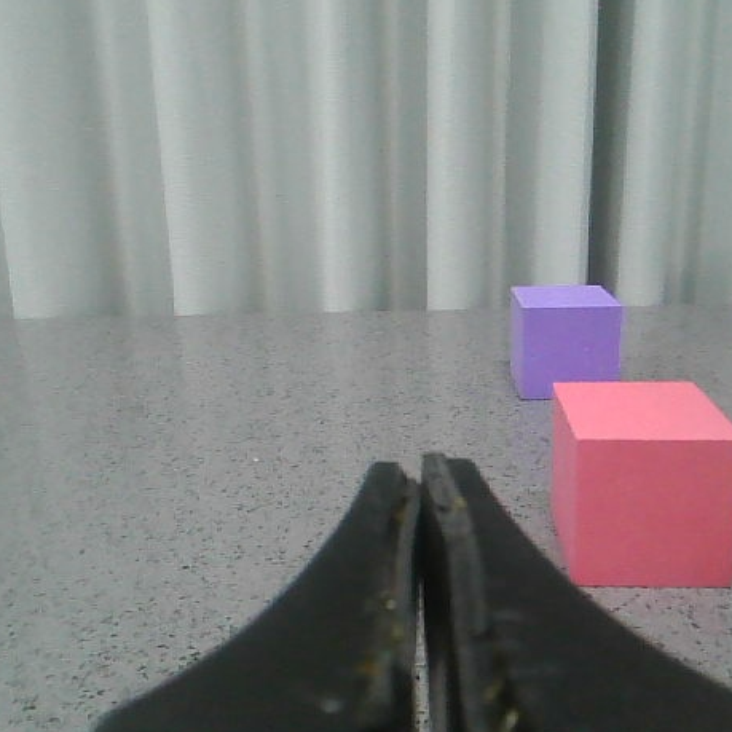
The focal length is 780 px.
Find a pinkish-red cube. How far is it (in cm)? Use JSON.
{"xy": [648, 453], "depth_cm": 28.1}
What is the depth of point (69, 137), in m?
0.696
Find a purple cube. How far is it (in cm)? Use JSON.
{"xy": [566, 326], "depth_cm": 47.6}
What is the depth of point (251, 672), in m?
0.063
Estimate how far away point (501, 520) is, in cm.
9.9
